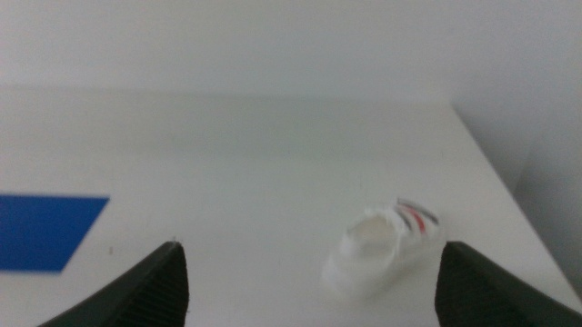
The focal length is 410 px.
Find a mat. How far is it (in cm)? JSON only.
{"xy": [45, 231], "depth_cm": 35.7}
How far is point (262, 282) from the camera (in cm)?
31.3
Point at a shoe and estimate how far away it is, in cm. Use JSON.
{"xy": [384, 250], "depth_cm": 29.9}
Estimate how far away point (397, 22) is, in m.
0.568
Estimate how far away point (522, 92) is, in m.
0.612
